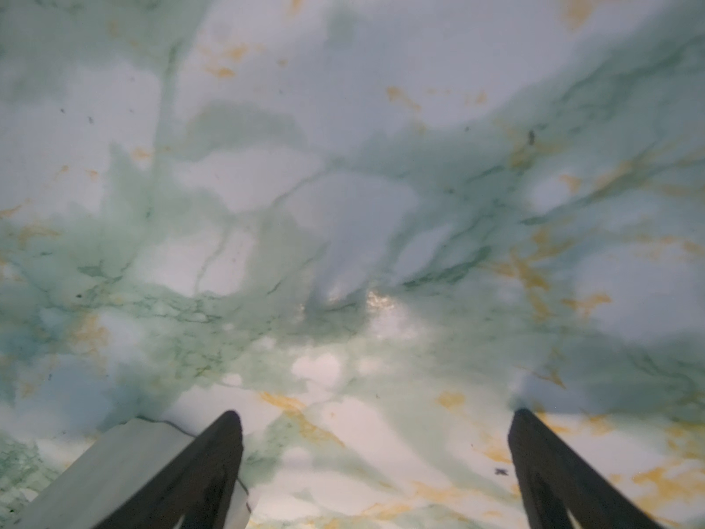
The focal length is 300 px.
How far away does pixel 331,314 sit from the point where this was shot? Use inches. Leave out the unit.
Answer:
4.1
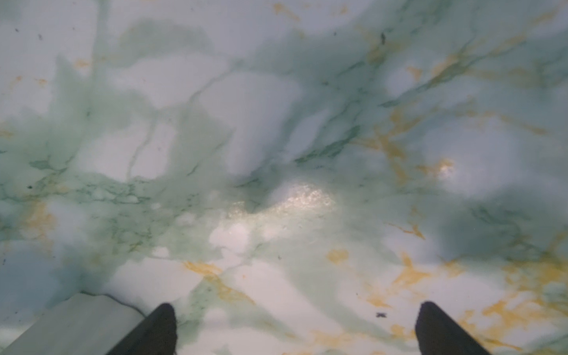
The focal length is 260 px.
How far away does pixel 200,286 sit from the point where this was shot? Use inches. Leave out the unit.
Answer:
5.6
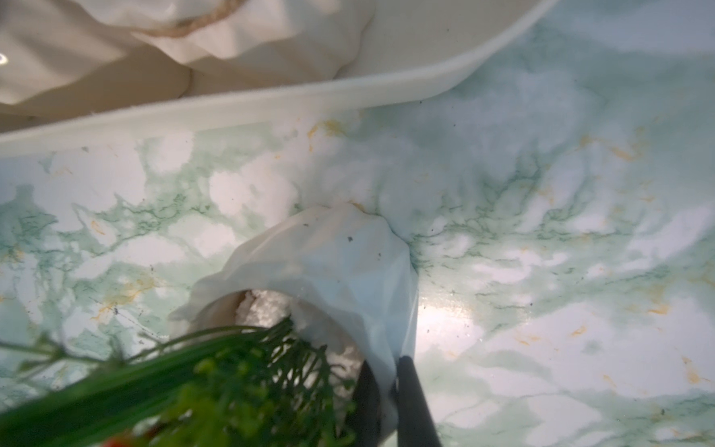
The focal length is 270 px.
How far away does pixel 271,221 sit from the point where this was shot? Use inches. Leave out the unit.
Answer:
6.6
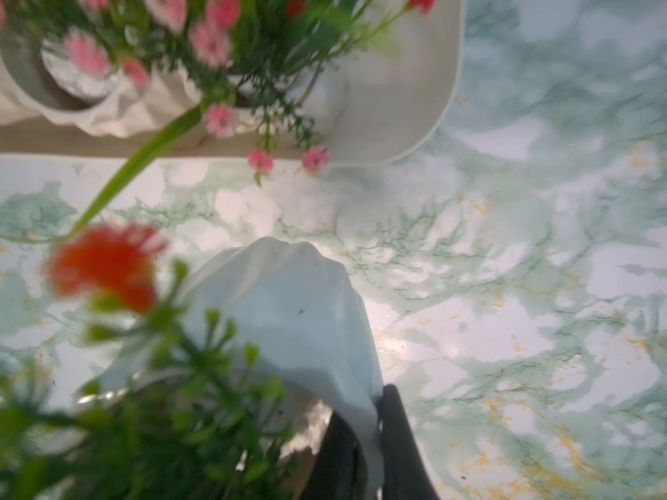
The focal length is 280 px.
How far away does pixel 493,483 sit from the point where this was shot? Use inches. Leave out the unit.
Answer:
10.4
